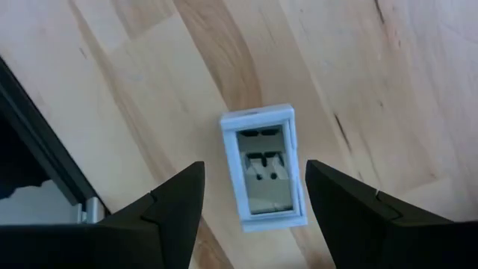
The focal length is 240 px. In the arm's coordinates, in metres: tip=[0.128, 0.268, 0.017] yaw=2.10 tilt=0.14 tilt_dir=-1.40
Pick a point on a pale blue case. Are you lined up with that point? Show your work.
Pale blue case: at (263, 168)
Spot straight below the gripper: (262, 164)
Gap right in the picture: about 0.000 m
Gap up in the picture: about -0.002 m
Picture right, in the arm's axes = (cos(yaw), sin(yaw)) = (cos(2.10), sin(2.10)) = (-0.505, 0.863)
Picture up, in the arm's axes = (-sin(yaw), cos(yaw)) = (-0.863, -0.505)
Move = gap right * picture right + gap up * picture up = 0.000 * (-0.505, 0.863) + (-0.002) * (-0.863, -0.505) = (0.002, 0.001) m
Goal = tip + move = (0.128, 0.268) + (0.002, 0.001) = (0.130, 0.269) m
Length of the move = sqrt(0.002^2 + 0.001^2) = 0.002 m
Lined up (within 0.02 m)? 0.002 < 0.02, so yes
